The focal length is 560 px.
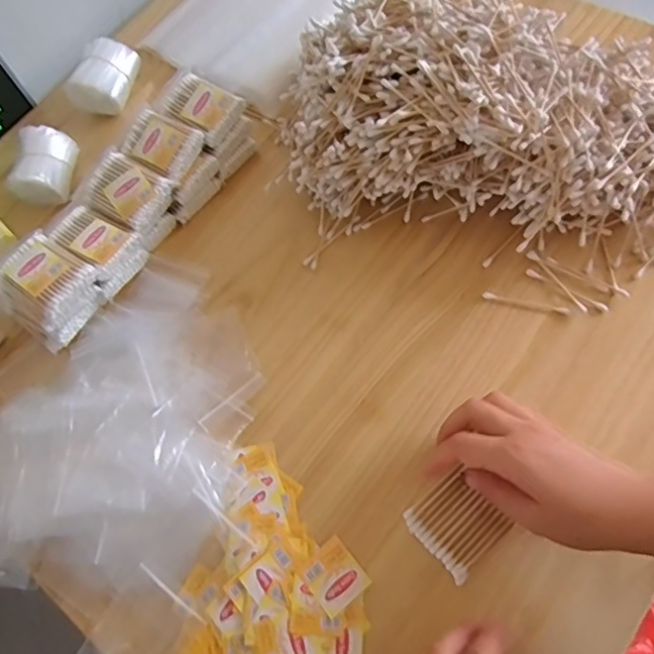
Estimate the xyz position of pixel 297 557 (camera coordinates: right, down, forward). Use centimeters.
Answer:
(-2.2, 17.4, 42.6)

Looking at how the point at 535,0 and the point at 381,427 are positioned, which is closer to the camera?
the point at 381,427

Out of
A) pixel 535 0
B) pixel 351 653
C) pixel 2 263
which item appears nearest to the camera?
pixel 351 653

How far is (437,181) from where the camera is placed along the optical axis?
0.494m

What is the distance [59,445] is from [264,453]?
0.164m

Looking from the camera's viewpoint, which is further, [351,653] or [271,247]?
[271,247]

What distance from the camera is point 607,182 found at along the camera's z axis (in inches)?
17.80

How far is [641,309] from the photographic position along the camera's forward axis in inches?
18.31

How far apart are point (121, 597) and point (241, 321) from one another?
0.241 m

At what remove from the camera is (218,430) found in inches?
18.52

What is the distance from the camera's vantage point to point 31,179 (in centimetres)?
56.5

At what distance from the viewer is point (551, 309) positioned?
0.476m

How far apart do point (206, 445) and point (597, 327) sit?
336mm

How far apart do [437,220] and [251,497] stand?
0.296m

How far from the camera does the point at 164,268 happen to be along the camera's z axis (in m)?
0.546

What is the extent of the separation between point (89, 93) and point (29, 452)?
1.251ft

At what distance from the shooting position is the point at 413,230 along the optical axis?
1.720 feet

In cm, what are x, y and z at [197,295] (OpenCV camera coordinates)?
(-12.0, -2.9, 52.5)

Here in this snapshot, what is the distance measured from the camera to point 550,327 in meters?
0.469

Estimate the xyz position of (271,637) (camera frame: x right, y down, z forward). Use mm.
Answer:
(-40, 224, 406)

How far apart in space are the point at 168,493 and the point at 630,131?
467 millimetres

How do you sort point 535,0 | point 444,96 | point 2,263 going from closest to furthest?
1. point 444,96
2. point 2,263
3. point 535,0

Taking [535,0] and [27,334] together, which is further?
[535,0]
